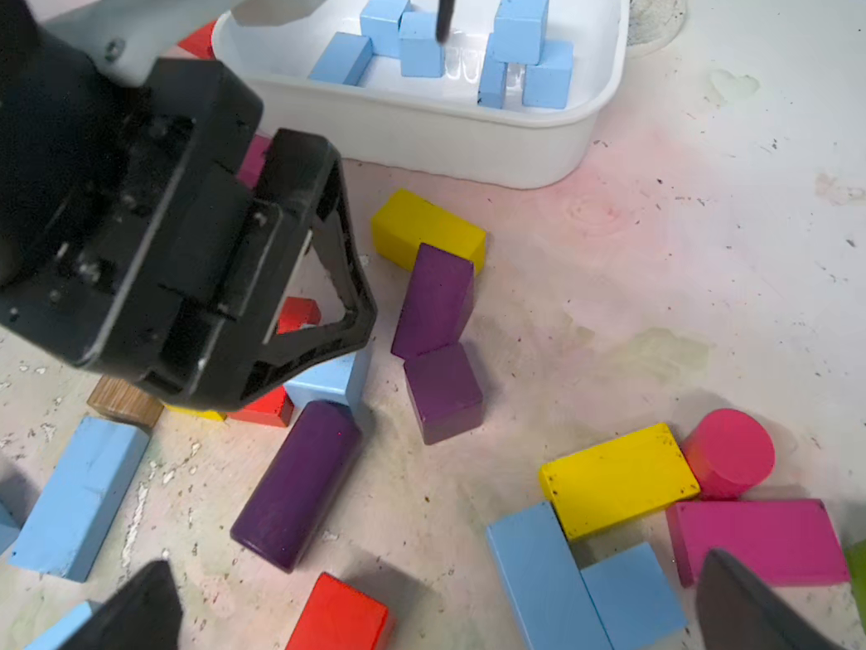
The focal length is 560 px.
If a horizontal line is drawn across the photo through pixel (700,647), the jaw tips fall above it.
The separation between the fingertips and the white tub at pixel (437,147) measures 26.3 centimeters.
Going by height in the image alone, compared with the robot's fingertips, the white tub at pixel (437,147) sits higher.
